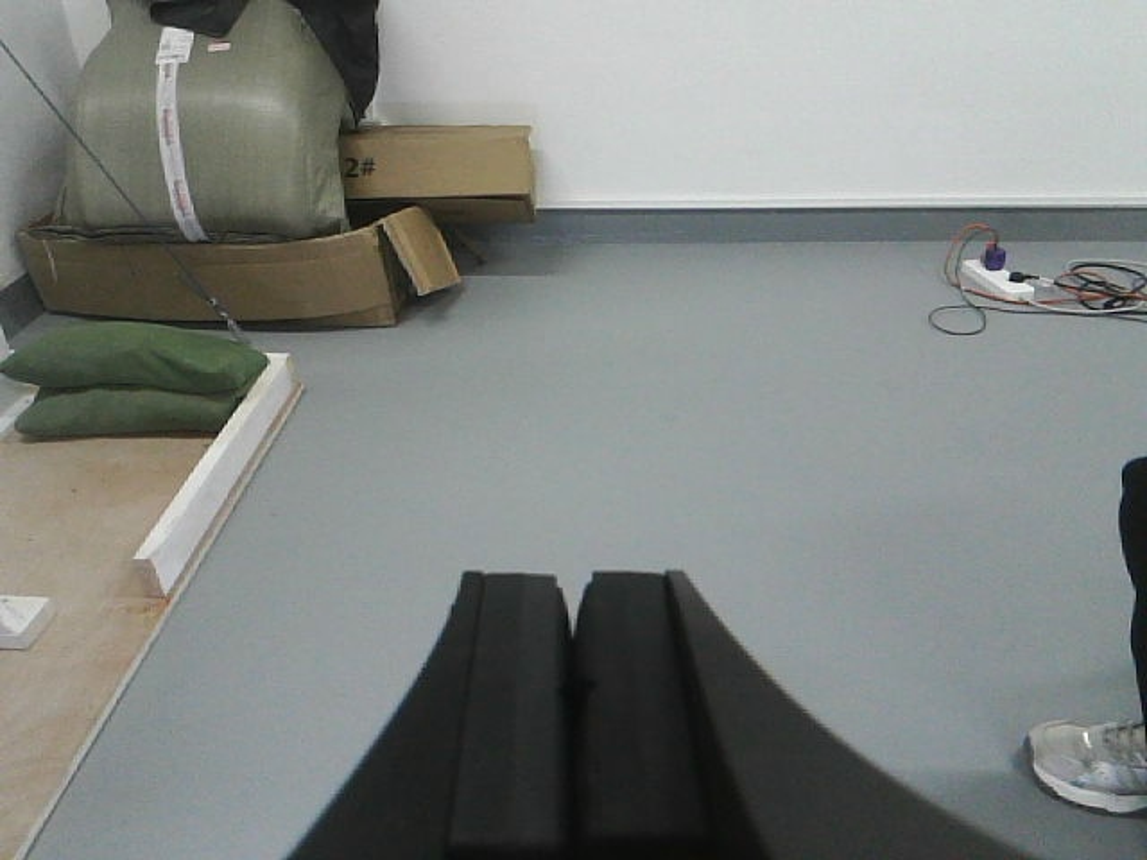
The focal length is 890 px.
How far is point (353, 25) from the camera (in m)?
2.202
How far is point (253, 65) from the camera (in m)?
2.041
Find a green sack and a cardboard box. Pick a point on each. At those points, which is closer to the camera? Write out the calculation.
Green sack: pixel (90, 353), depth ≈ 173.5 cm
Cardboard box: pixel (468, 174), depth ≈ 228.1 cm
Compare the depths: 173.5 < 228.1
Answer: green sack
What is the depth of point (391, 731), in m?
0.102
